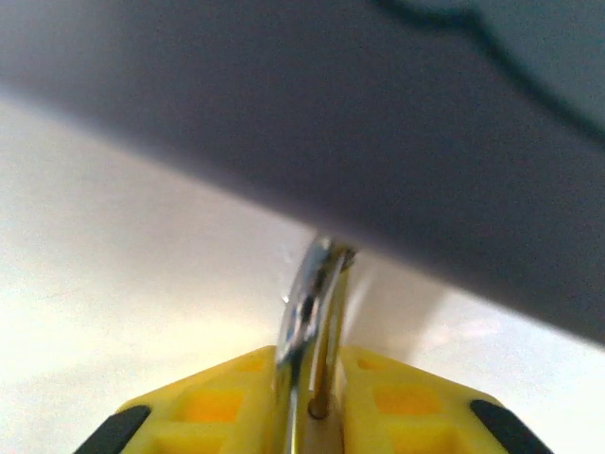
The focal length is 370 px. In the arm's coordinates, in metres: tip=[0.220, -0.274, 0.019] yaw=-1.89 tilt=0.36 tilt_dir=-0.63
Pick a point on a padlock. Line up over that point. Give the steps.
Padlock: pixel (316, 284)
Where the gripper would land: (309, 364)
Error right in the image ≈ 0.002 m
Error up in the image ≈ 0.021 m
Image right, in the arm's axes = (cos(yaw), sin(yaw)) = (cos(-1.89), sin(-1.89)) = (-0.314, -0.949)
Image up, in the arm's axes = (-sin(yaw), cos(yaw)) = (0.949, -0.314)
Move = error right × image right + error up × image up = 0.002 × (-0.314, -0.949) + 0.021 × (0.949, -0.314) = (0.019, -0.008) m
Target = tip + move = (0.220, -0.274) + (0.019, -0.008) = (0.239, -0.282) m
Length of the move = √(0.019² + (-0.008)²) = 0.021 m
Lined up already (within 0.02 m)? 0.021 ≥ 0.02, so no
